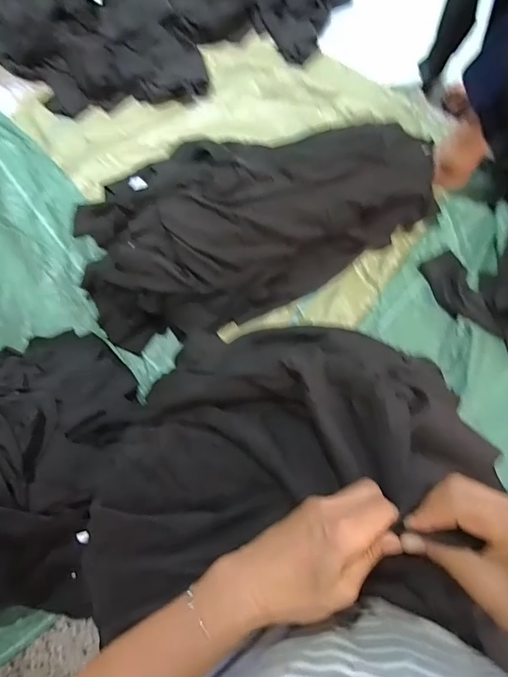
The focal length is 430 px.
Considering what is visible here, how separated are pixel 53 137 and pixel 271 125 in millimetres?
527

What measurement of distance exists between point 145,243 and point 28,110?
55.8 centimetres

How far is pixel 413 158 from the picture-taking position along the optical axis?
0.88m

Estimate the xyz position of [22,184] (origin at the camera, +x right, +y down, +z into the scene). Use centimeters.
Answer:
(-53.6, -35.5, 99.8)

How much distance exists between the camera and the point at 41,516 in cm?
70.4

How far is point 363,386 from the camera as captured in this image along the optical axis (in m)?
0.39

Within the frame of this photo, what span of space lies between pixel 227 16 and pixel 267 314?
2.511ft

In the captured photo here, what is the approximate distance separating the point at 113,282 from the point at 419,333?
0.62 m

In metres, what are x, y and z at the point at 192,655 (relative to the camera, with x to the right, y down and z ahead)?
(-0.041, 0.210, 0.286)

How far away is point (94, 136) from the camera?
3.385 ft

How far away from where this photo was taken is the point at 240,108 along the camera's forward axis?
1025 mm

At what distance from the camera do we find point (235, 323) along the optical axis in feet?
2.98

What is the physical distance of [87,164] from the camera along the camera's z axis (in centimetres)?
100.9

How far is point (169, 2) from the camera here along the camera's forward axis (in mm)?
1027

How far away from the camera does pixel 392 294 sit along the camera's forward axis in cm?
90.6

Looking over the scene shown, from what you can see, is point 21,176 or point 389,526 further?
point 21,176

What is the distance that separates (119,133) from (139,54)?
189 mm

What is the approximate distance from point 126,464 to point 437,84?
1042 millimetres

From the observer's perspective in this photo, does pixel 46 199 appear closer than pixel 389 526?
No

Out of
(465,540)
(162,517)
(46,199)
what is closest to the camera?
(465,540)

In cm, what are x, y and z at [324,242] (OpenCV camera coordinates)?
(14.4, -19.8, 88.6)

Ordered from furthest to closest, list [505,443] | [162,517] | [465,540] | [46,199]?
1. [46,199]
2. [505,443]
3. [162,517]
4. [465,540]

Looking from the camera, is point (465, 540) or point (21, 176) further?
point (21, 176)
